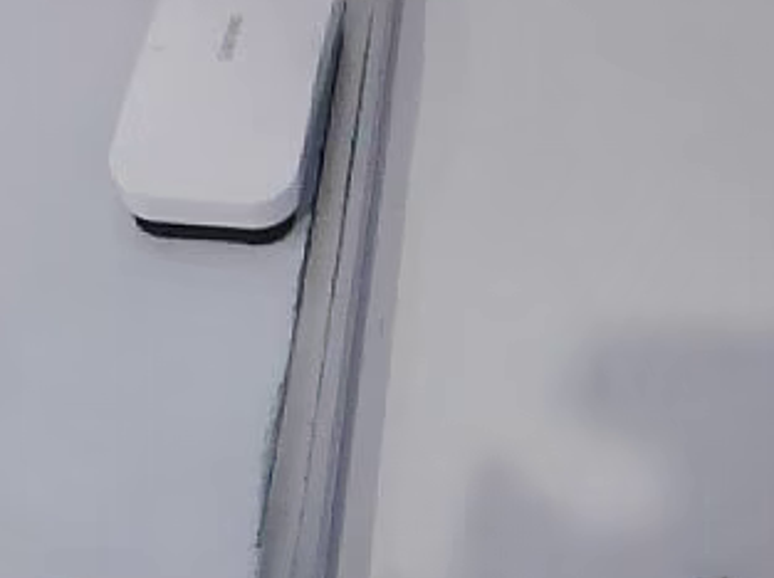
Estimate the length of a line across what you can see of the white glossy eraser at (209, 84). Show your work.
Physical size ≈ 6.5 cm
Edges: (133, 70), (323, 105)
Size in the image = √((323 − 133)² + (105 − 70)²) = 193 px
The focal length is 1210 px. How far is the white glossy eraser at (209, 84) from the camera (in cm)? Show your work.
Distance = focal length × physical size ÷ size in the image = 1210 × 6.5 ÷ 193 = 40.8 cm
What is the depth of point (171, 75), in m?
0.404
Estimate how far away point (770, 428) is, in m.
0.366
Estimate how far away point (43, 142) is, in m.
0.434
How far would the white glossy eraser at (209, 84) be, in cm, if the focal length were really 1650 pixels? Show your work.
Distance = focal length × physical size ÷ size in the image = 1650 × 6.5 ÷ 193 = 55.6 cm
